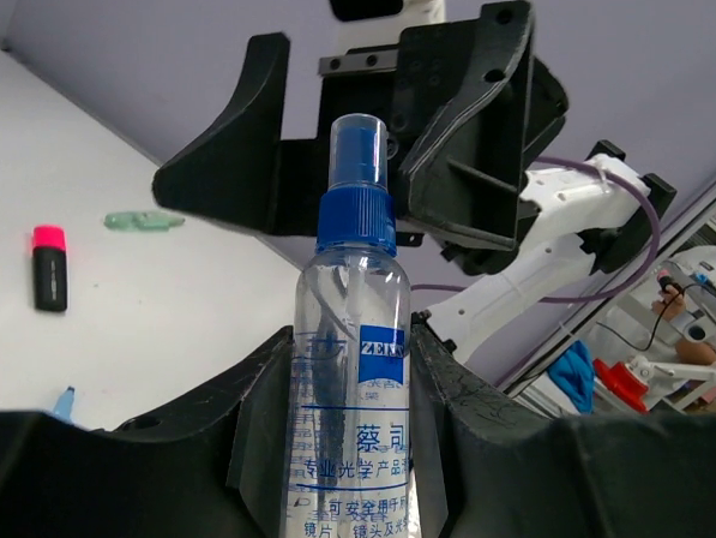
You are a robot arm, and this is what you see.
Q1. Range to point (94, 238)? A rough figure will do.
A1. 21 in.

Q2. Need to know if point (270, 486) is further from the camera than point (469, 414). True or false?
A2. True.

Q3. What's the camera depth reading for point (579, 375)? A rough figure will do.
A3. 45 in.

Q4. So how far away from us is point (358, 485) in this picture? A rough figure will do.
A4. 4 in.

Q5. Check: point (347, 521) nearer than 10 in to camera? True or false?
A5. True.

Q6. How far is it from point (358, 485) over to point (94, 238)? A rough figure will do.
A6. 21 in.

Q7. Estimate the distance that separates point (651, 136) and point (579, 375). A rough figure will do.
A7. 26 in.

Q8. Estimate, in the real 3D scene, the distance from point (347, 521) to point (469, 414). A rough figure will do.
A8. 2 in.

